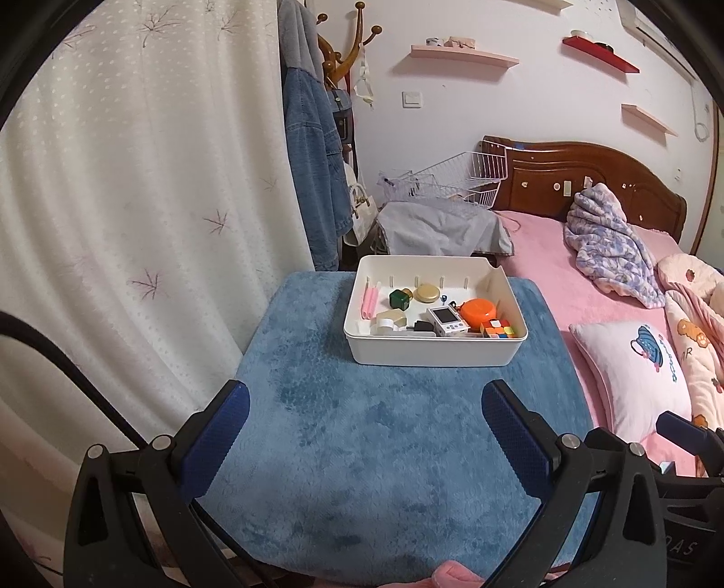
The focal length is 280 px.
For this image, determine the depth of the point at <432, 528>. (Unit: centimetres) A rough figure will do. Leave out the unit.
26
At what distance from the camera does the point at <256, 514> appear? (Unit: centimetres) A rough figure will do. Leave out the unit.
28
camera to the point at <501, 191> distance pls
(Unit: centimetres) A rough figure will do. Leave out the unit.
117
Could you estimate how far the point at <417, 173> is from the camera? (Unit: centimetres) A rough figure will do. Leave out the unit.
129
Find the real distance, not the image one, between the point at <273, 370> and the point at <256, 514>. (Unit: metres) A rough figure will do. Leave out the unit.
0.27
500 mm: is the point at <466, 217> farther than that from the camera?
yes
